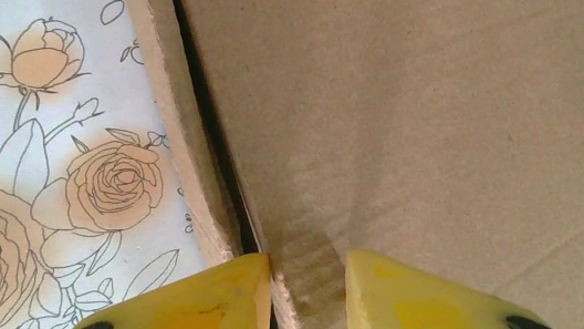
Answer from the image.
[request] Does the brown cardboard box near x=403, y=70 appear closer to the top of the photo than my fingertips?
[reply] yes
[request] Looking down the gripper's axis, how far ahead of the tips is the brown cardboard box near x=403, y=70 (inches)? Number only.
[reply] 1.3
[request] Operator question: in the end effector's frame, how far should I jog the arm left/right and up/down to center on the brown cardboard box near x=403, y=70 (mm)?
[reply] right: 24, up: 35
